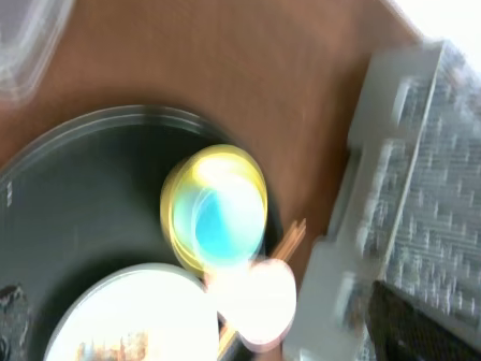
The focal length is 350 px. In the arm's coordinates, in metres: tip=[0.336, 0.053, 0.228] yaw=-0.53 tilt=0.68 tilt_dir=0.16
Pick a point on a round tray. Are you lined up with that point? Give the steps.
Round tray: at (60, 226)
Going straight down, the gripper lands at: (52, 205)
Error right in the picture ≈ 0.007 m
Error up in the picture ≈ -0.019 m
Picture right, in the arm's axes = (cos(yaw), sin(yaw)) = (cos(-0.53), sin(-0.53)) = (0.863, -0.506)
Picture up, in the arm's axes = (-sin(yaw), cos(yaw)) = (0.506, 0.863)
Move = error right · picture right + error up · picture up = 0.007 · (0.863, -0.506) + (-0.019) · (0.506, 0.863) = (-0.004, -0.020) m
Target = tip + move = (0.336, 0.053) + (-0.004, -0.020) = (0.332, 0.033) m
Length of the move = √((-0.004)² + (-0.020)²) = 0.02040 m
Lined up (within 0.02 m)? 0.02040 ≥ 0.02, so no
